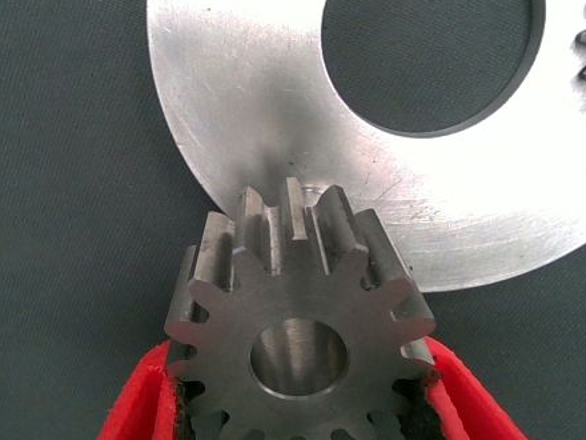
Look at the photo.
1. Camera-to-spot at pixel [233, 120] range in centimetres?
About 13.3 centimeters
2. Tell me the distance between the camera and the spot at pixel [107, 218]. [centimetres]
About 14.9 centimeters
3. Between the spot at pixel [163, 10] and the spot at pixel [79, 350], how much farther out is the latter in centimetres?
About 4.2 centimeters
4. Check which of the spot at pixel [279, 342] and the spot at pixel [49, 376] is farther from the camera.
The spot at pixel [49, 376]
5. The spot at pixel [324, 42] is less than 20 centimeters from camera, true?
Yep
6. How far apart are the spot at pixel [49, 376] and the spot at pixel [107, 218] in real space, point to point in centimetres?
About 6.5 centimeters
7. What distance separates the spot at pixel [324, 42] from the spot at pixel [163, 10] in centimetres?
About 4.1 centimeters
